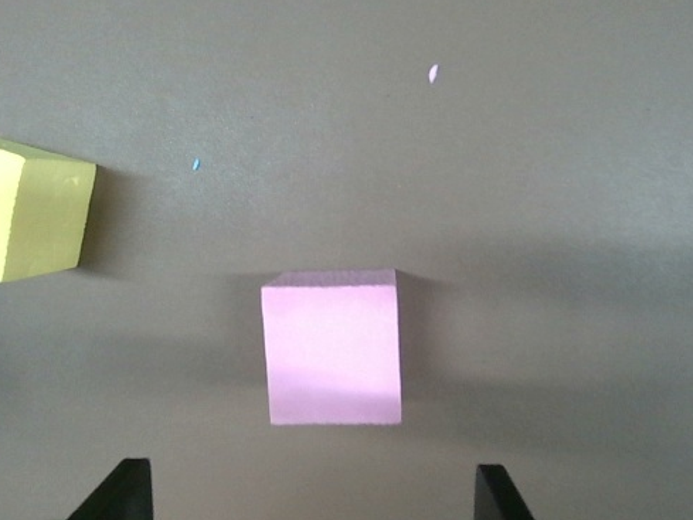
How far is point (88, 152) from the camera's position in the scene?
302mm

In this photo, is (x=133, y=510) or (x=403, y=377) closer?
(x=133, y=510)

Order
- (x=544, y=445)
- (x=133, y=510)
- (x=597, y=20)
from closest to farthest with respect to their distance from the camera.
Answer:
(x=133, y=510) → (x=597, y=20) → (x=544, y=445)

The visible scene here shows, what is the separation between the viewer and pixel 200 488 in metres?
0.32

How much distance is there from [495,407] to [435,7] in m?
0.21

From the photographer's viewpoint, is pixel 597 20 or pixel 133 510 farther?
pixel 597 20

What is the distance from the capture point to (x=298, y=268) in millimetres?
301

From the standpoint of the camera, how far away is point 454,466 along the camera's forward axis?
1.002 feet

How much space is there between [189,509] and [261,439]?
0.208ft

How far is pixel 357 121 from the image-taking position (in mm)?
292

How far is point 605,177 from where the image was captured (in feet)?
0.94

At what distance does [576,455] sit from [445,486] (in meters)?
0.07

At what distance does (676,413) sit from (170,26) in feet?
1.12

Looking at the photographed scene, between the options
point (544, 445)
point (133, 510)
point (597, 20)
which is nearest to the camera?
point (133, 510)

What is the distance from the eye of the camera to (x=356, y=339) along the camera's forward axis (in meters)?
0.24

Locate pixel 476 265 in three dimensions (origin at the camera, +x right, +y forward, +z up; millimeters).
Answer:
(70, 295, -3)

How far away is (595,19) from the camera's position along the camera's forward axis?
279 millimetres

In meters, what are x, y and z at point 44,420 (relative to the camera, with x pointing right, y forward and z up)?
(-0.179, 0.320, -0.095)

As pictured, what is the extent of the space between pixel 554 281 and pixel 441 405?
0.301 feet

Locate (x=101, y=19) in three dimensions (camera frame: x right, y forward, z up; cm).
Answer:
(-13.0, 29.5, 12.7)

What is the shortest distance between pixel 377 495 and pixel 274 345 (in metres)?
0.13

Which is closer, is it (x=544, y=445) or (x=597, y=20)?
(x=597, y=20)

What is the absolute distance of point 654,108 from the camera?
0.922 ft
